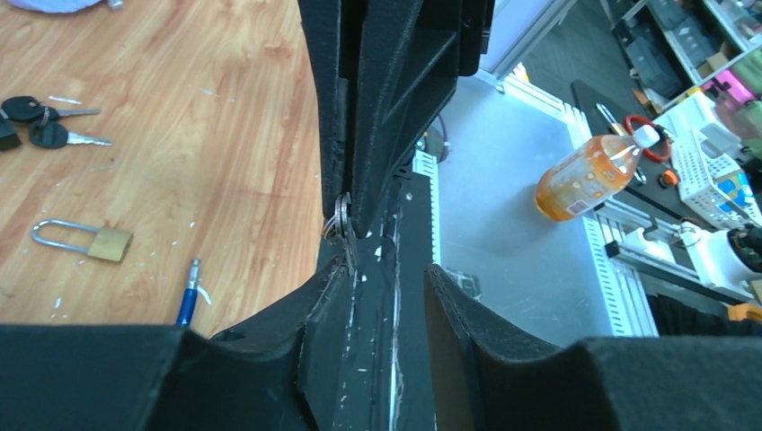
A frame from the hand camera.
Prompt: If the photo is revealed on screen with a downward wipe, which of the key at (51, 136) or the brass padlock shows up first?
A: the key
B: the brass padlock
Response: A

Prompt: Compared with the left side of the image, does the right side show more or less of the brass padlock?
A: less
B: more
Response: A

Prompt: If the robot turned its wrist camera as little as possible so that the brass padlock ended up dead centre, would it turn right or left?
A: left
B: right
Response: A

